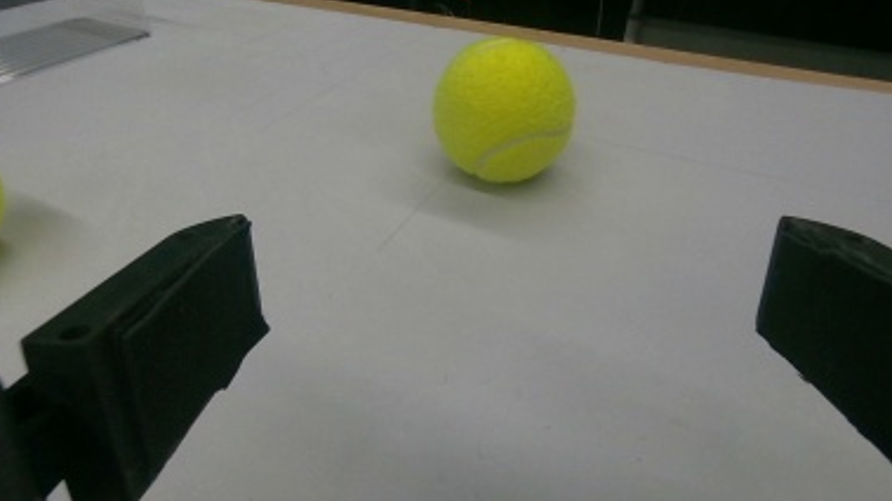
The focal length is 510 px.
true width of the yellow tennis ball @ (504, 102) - 6.1 centimeters.
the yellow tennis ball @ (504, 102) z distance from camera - 21.2 centimeters.
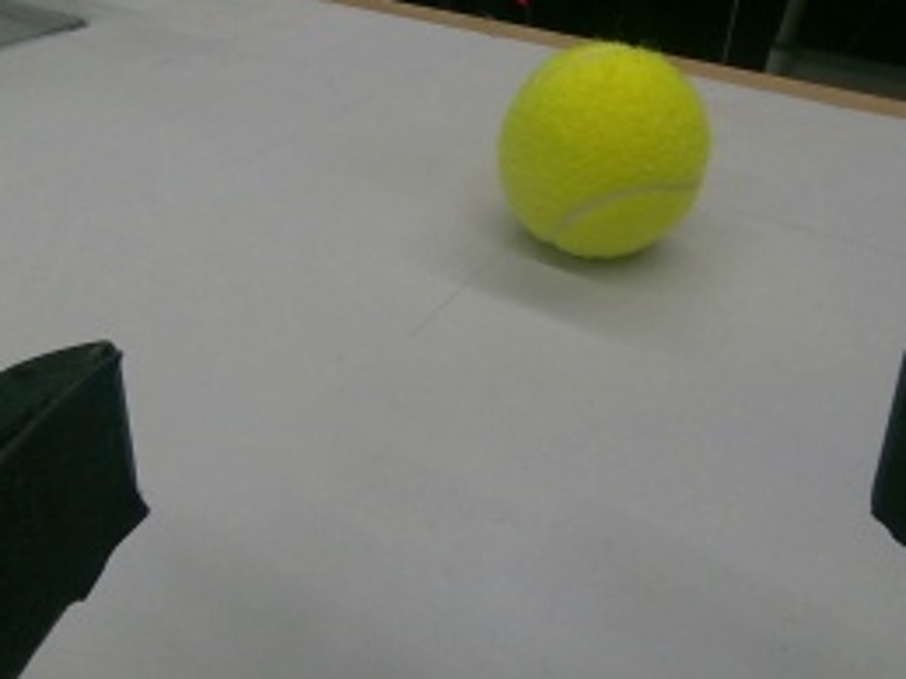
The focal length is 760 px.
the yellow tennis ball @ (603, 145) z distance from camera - 21.6 centimeters.
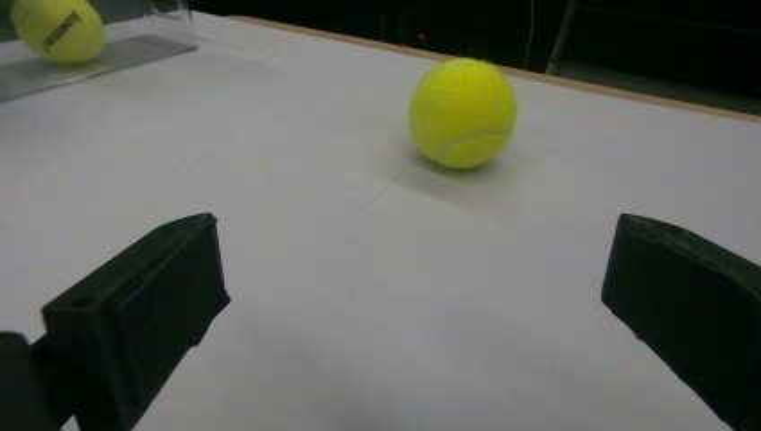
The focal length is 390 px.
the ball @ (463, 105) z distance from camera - 21.5 centimeters.
